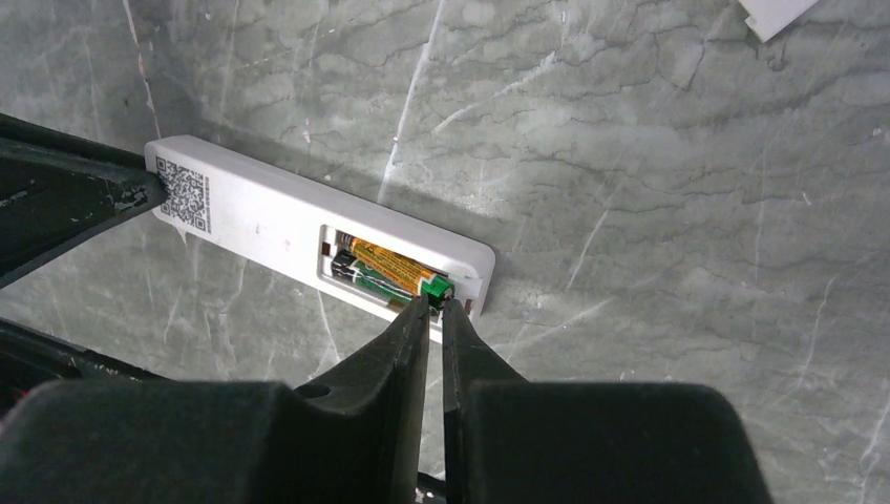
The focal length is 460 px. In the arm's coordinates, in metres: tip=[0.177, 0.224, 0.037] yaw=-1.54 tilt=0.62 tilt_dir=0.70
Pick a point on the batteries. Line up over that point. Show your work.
Batteries: at (384, 271)
Going straight down, the gripper lands at: (468, 272)
Gap right in the picture ≈ -0.024 m
Gap up in the picture ≈ 0.006 m
Picture right, in the arm's axes = (cos(yaw), sin(yaw)) = (cos(-1.54), sin(-1.54)) = (0.031, -1.000)
Picture up, in the arm's axes = (-sin(yaw), cos(yaw)) = (1.000, 0.031)
Move = gap right × picture right + gap up × picture up = -0.024 × (0.031, -1.000) + 0.006 × (1.000, 0.031) = (0.005, 0.024) m
Target = tip + move = (0.177, 0.224) + (0.005, 0.024) = (0.182, 0.248) m
Length of the move = √(0.005² + 0.024²) = 0.025 m
Lined up already (within 0.02 m)? 0.025 ≥ 0.02, so no
